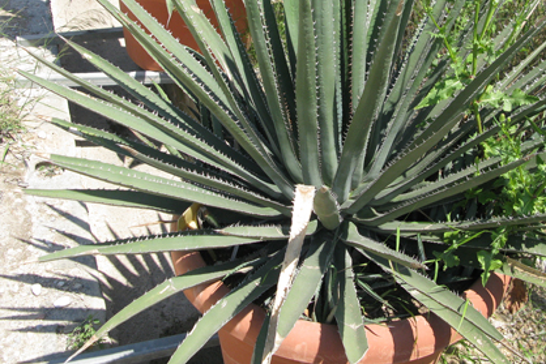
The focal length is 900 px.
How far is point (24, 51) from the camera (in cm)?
214.9
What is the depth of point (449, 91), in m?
1.290
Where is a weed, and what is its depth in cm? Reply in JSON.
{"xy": [84, 334], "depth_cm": 154.8}
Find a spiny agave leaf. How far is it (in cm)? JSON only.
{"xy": [329, 28], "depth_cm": 127.8}
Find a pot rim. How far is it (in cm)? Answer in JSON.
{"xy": [328, 335], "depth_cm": 130.1}
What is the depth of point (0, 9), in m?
2.282
